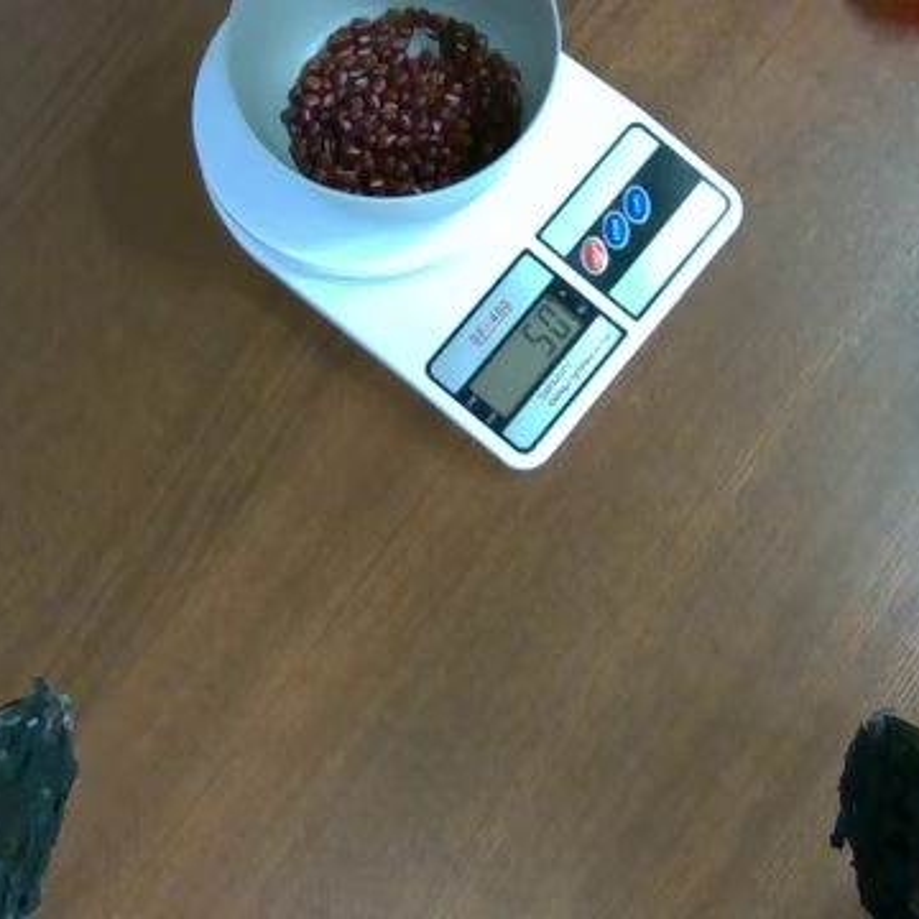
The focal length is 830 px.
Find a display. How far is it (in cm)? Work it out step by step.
Pixel: (547, 333)
Endpoints: (488, 402), (565, 310)
Apparent size = √((565 − 488)² + (402 − 310)²) = 120 px
True size ≈ 5.0 cm
Depth = focal length × true size / apparent size = 830 × 5.0 / 120 = 34.6 cm
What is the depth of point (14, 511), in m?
0.359
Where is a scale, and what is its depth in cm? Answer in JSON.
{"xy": [501, 302], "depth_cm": 34.3}
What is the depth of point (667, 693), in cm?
33.8
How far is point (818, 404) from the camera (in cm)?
35.4
